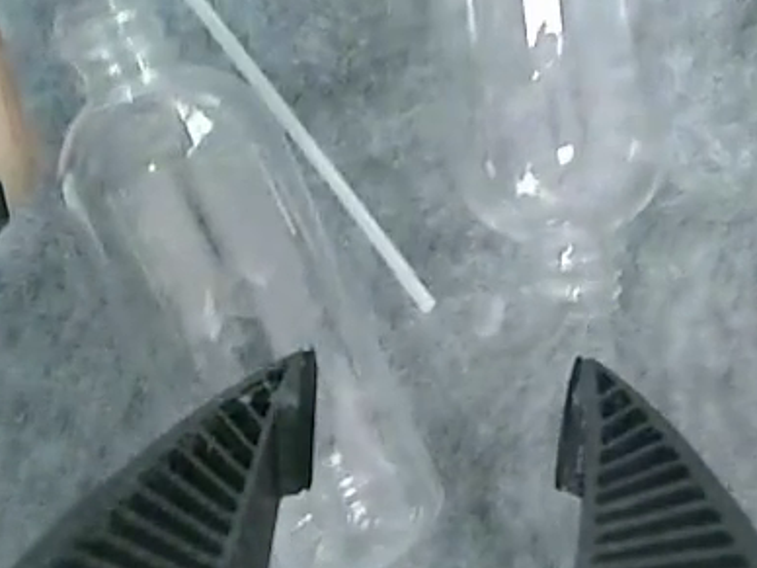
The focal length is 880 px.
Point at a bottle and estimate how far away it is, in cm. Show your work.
Position in the image: (182, 184)
Edges: (152, 328), (324, 240)
Size in the image = √((324 - 152)² + (328 - 240)²) = 193 px
Real size ≈ 4.1 cm
Depth = focal length · real size / size in the image = 880 · 4.1 / 193 = 18.7 cm
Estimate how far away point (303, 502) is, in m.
0.193
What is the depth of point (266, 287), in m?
0.189
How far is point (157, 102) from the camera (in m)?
0.184
